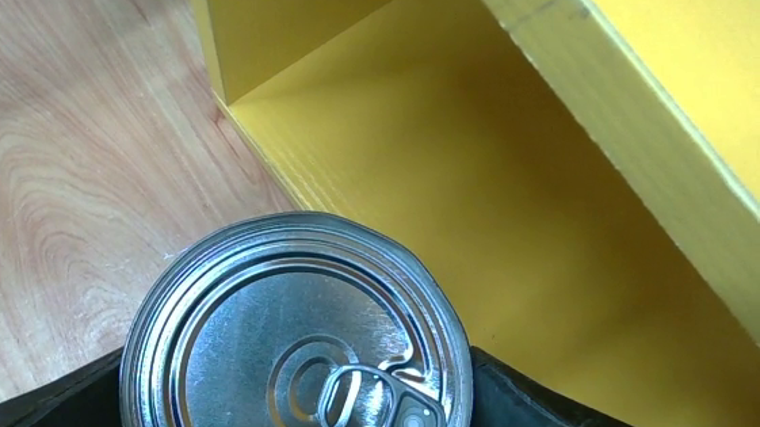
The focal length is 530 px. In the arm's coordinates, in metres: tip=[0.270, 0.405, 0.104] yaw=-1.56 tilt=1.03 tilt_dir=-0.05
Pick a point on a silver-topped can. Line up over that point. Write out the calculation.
Silver-topped can: at (297, 389)
Spot straight below the gripper: (299, 360)
Gap right in the image ~ -0.002 m
Gap up in the image ~ -0.008 m
Image right, in the arm's axes = (cos(yaw), sin(yaw)) = (cos(-1.56), sin(-1.56)) = (0.011, -1.000)
Image up, in the arm's axes = (-sin(yaw), cos(yaw)) = (1.000, 0.011)
Move = gap right * image right + gap up * image up = -0.002 * (0.011, -1.000) + (-0.008) * (1.000, 0.011) = (-0.008, 0.002) m
Target = tip + move = (0.270, 0.405) + (-0.008, 0.002) = (0.262, 0.407) m
Length of the move = sqrt((-0.008)**2 + 0.002**2) = 0.008 m
Lined up already (within 0.02 m)? 0.008 < 0.02, so yes
